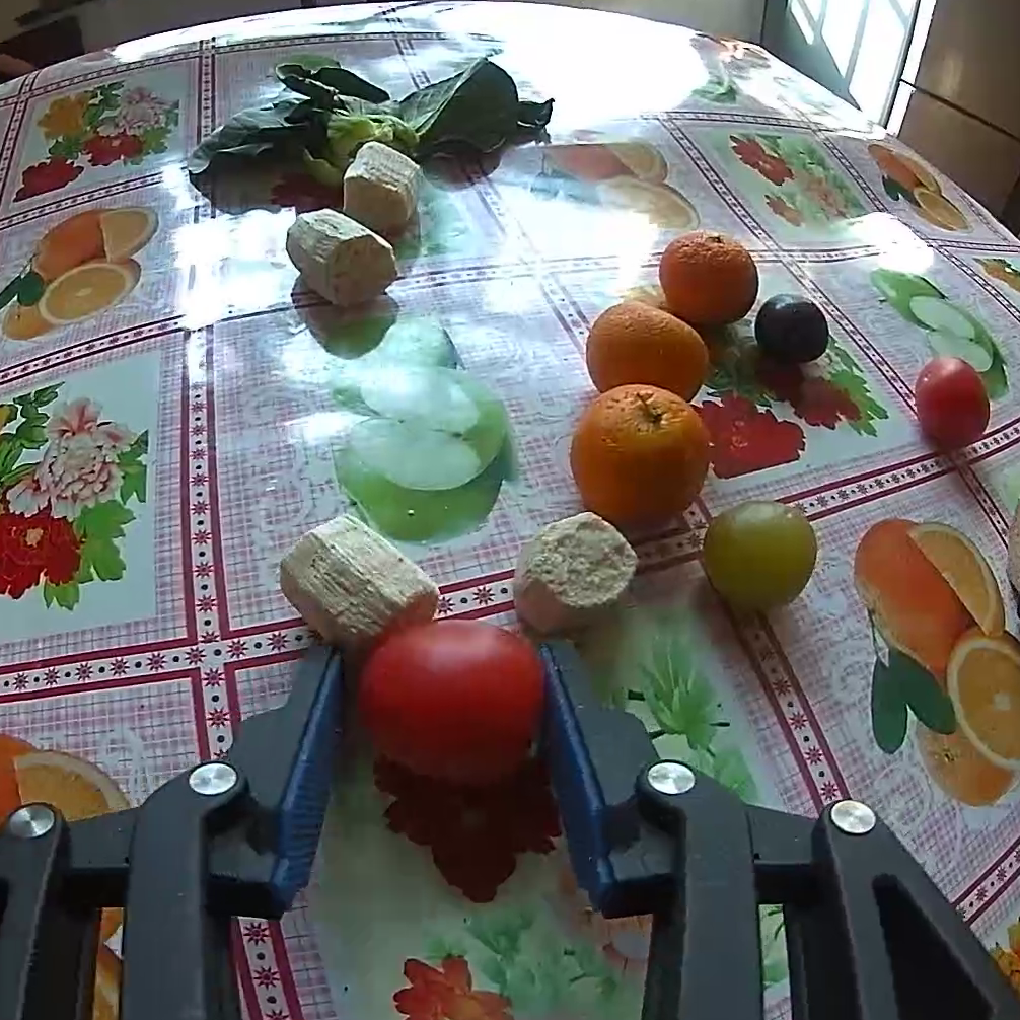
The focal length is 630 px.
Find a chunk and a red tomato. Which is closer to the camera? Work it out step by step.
Chunk: pixel (344, 263), depth ≈ 19.2 cm
Red tomato: pixel (450, 697), depth ≈ 10.2 cm
Comparison: 10.2 < 19.2
Answer: red tomato
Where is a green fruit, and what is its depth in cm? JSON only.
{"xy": [760, 551], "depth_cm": 12.7}
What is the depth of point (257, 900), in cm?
6.4
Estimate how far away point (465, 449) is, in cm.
16.8
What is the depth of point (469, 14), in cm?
35.2
